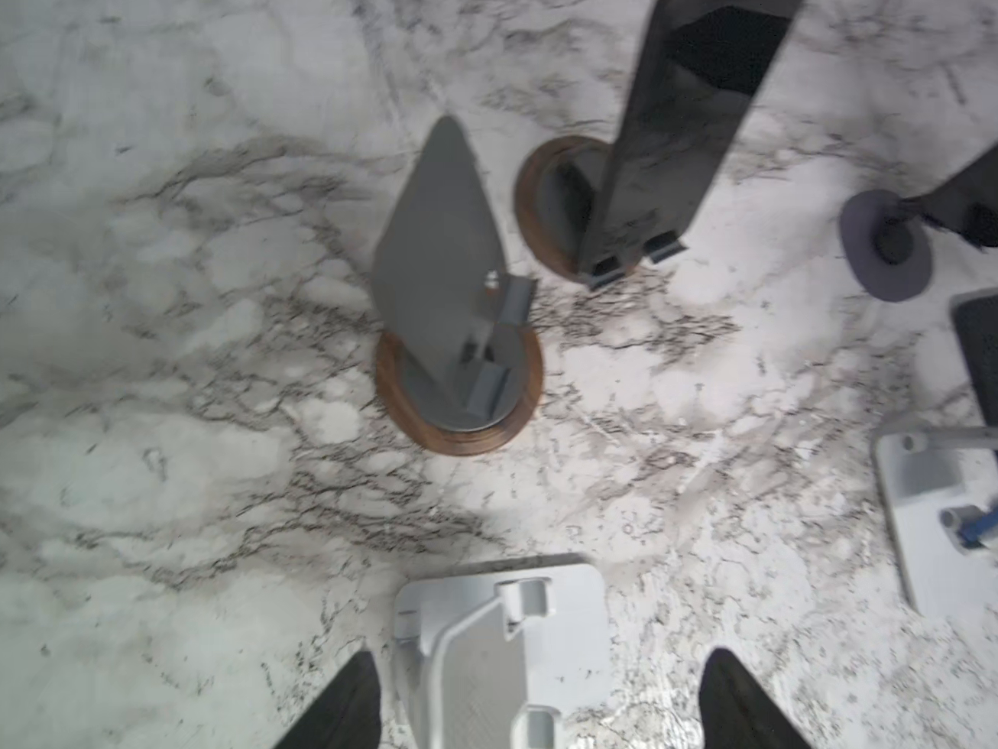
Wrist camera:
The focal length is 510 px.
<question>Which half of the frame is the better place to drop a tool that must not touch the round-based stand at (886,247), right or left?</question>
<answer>left</answer>
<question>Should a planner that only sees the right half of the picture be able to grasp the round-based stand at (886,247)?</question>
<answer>yes</answer>
